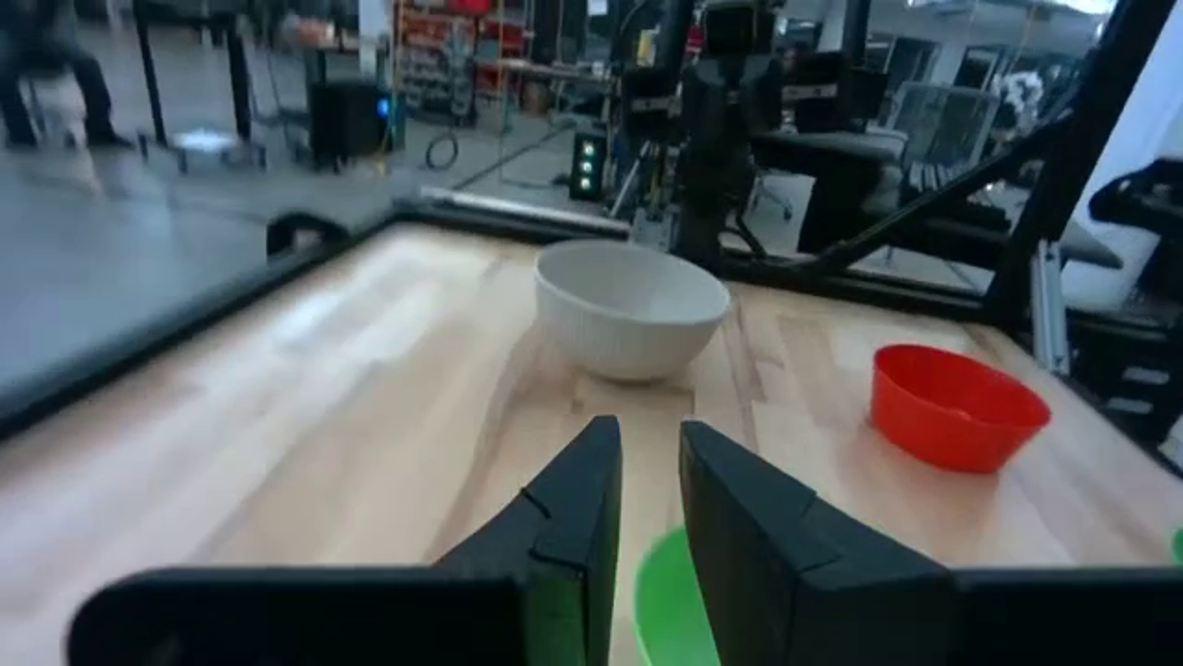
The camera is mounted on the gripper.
Q: the white bowl at pixel x=651, y=326 how wide
Measure in cm.
A: Something like 12.7 cm.
Q: quick check: the white bowl at pixel x=651, y=326 or the green bowl at pixel x=675, y=641 closer to cam?
A: The green bowl is in front.
